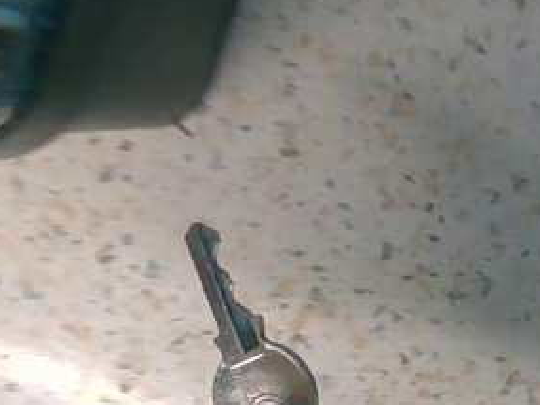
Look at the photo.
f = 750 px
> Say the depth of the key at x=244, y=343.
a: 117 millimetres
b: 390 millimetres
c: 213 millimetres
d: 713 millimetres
a
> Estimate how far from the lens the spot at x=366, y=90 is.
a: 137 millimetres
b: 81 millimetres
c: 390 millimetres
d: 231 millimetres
a
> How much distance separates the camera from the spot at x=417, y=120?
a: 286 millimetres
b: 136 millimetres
b
